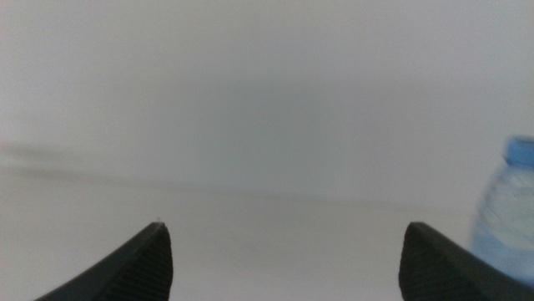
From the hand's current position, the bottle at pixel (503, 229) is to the right.
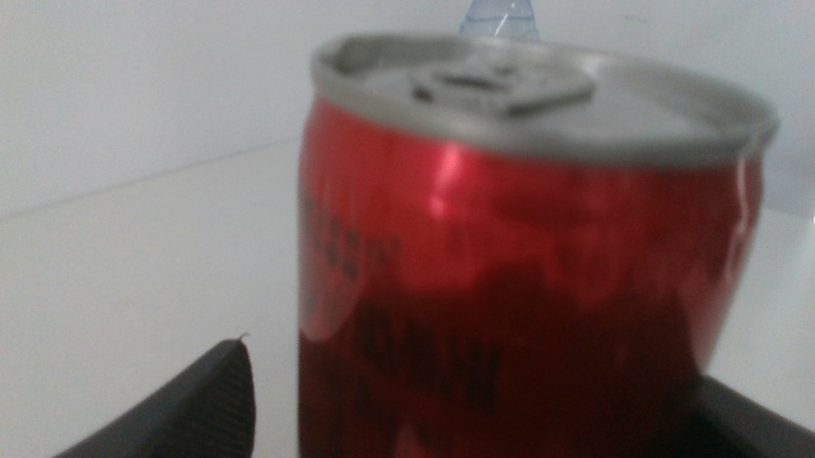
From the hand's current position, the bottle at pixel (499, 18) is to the right.
